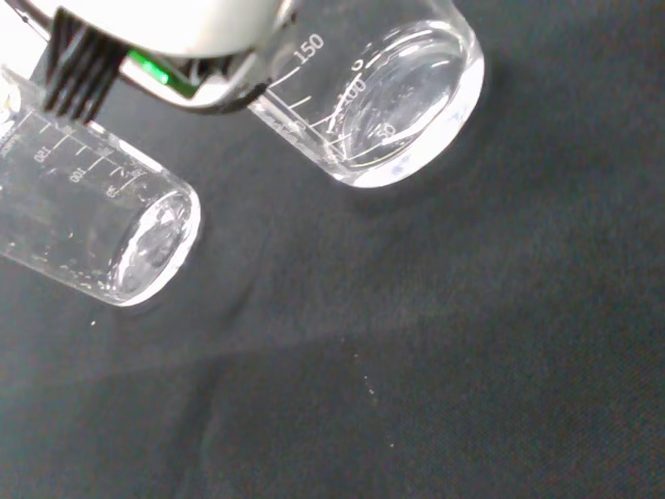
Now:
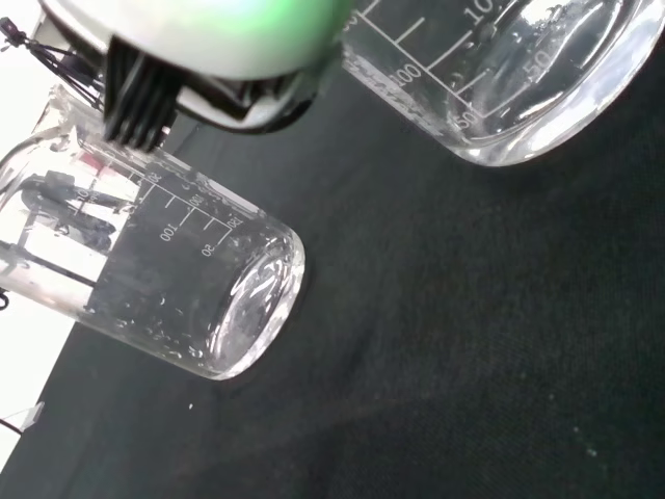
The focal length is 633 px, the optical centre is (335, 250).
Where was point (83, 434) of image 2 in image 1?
out of view
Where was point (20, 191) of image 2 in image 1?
out of view
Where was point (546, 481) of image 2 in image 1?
[345, 406]
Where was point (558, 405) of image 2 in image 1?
[360, 361]
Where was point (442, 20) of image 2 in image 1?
[318, 99]
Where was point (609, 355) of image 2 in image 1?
[392, 335]
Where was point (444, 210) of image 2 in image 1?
[312, 205]
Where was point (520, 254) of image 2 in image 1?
[355, 255]
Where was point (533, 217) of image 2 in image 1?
[368, 230]
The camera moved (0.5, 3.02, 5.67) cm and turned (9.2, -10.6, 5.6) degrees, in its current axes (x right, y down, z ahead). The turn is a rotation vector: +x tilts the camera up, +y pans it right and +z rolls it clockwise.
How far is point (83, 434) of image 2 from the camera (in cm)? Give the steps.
Same point in image 1: out of view, so can't triangulate
Depth ≈ 36.2 cm
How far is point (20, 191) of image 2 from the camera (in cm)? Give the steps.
Same point in image 1: out of view, so can't triangulate
Depth ≈ 18.4 cm
